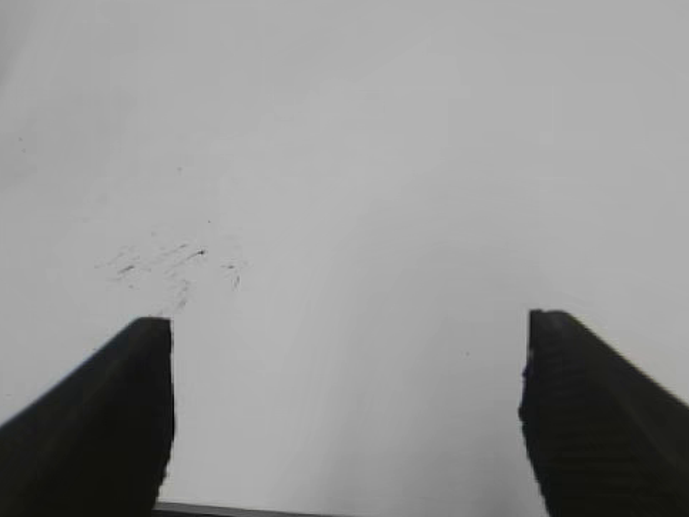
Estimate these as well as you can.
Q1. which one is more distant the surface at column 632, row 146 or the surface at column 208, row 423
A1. surface at column 632, row 146

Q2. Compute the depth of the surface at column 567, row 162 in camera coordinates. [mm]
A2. 450

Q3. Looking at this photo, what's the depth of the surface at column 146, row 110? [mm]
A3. 481

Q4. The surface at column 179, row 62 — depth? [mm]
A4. 507

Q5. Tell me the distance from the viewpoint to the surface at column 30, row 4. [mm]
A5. 543

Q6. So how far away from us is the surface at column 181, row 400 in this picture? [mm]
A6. 368

